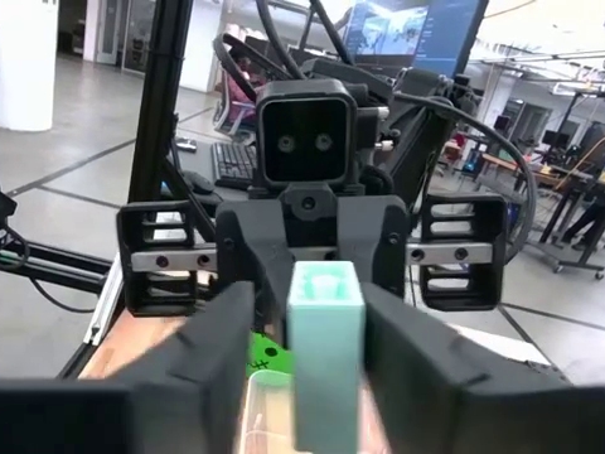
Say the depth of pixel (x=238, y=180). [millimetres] about 1069 mm
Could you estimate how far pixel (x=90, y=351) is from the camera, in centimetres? about 49.7 cm
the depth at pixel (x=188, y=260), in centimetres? about 19.2 cm
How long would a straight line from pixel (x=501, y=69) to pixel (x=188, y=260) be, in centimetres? about 607.8 cm
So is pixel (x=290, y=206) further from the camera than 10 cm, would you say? yes
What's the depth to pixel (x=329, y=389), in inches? about 3.6 in
